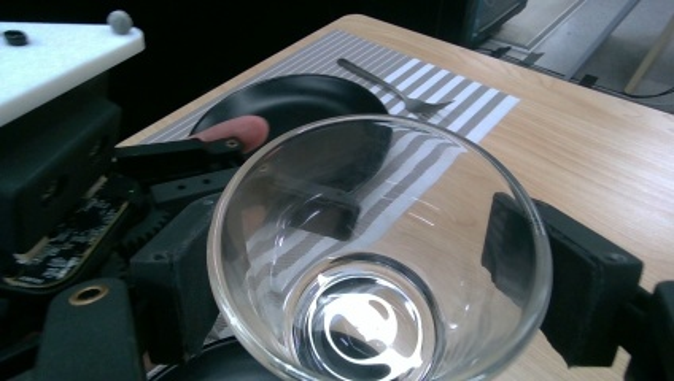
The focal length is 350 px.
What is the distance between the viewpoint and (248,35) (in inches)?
47.79

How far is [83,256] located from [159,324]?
0.190ft

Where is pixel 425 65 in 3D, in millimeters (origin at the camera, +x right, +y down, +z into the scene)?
(117, -163, 451)

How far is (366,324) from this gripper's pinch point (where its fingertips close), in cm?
3.9

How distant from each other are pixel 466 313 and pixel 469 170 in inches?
1.56

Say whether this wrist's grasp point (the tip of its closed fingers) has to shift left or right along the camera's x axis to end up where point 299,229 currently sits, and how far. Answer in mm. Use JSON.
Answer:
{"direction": "left", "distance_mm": 21}

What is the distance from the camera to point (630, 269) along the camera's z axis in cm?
6.4

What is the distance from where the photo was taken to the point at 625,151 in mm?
326

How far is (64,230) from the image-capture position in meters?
0.112

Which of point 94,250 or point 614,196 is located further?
point 614,196

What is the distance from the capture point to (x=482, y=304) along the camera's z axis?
3.57 inches

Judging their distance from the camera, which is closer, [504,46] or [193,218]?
[193,218]

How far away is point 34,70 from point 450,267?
132mm

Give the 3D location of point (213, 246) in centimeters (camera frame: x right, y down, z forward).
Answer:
(-2.6, 1.2, 7.3)

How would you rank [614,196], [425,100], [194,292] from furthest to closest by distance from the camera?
[425,100]
[614,196]
[194,292]

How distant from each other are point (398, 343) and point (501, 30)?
6.647ft

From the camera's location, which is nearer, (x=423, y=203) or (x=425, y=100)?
(x=423, y=203)

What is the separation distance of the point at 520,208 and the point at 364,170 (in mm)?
48

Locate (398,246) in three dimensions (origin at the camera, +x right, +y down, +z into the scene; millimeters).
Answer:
(22, 20, 123)

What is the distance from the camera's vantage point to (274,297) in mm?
109

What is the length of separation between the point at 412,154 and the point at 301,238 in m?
0.047

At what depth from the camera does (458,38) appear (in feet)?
4.710

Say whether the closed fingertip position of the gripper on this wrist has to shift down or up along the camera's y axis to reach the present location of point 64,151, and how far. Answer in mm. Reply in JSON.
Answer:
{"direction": "up", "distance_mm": 18}

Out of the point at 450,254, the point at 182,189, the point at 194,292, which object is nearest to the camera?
the point at 194,292

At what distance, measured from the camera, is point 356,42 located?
0.507m

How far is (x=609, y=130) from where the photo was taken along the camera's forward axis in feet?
1.132

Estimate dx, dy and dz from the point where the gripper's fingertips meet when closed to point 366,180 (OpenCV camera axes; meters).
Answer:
(0.001, -0.010, 0.003)
